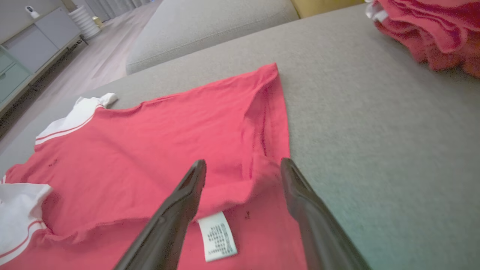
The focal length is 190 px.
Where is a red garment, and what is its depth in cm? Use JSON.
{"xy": [112, 166], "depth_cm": 22.3}
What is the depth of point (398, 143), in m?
0.15
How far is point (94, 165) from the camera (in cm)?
23.4
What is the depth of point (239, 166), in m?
0.17
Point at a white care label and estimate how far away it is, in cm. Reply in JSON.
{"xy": [219, 245], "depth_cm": 13.9}
